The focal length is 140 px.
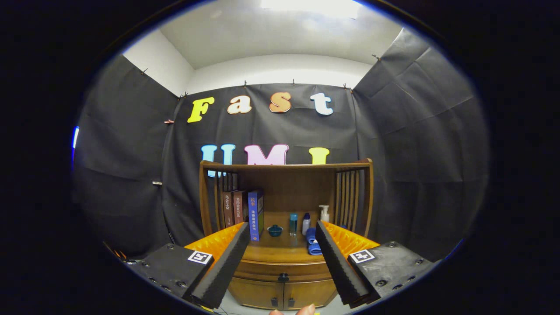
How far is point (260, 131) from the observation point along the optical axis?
115.7 centimetres

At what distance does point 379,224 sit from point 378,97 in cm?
116.7

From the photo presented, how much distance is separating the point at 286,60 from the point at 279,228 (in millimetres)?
2211

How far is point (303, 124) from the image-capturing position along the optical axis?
45.98 inches

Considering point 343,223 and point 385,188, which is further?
point 385,188

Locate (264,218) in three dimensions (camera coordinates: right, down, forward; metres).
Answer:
(-0.097, 0.343, 0.720)

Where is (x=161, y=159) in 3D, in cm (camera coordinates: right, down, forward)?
(-117.1, -4.7, 101.5)

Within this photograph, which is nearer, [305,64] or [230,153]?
[230,153]

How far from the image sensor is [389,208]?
29.20 inches

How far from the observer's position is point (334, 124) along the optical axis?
116.2 cm

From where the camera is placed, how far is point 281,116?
119.2 centimetres

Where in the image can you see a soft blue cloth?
[312,241]

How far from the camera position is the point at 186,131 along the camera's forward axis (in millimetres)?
1152

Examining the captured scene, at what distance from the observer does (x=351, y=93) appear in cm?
124.8

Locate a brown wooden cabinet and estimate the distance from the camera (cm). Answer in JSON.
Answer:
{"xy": [284, 262], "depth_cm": 38.0}

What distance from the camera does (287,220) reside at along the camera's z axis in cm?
71.0

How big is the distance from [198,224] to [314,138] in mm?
1341

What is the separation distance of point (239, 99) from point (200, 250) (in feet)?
4.821

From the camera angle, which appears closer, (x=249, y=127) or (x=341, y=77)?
(x=249, y=127)
